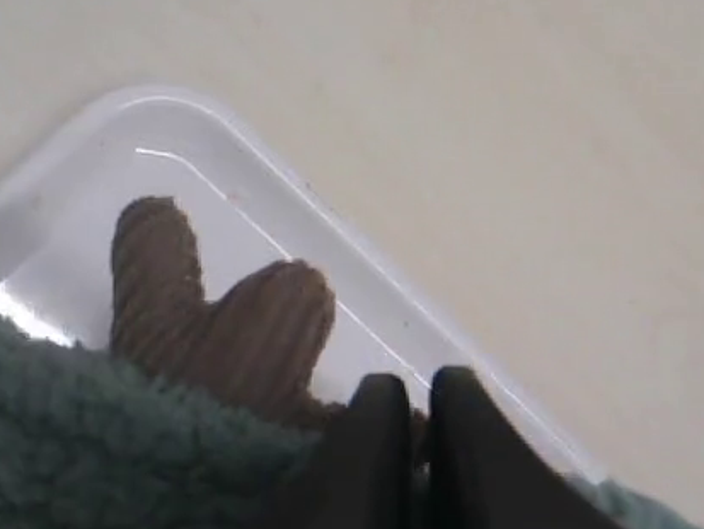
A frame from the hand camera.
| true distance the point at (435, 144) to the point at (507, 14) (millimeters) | 62 |
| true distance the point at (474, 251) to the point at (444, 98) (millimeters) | 56 |
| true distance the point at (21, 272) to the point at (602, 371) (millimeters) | 198 |
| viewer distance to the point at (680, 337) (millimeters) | 319 |
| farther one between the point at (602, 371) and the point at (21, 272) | point at (602, 371) |
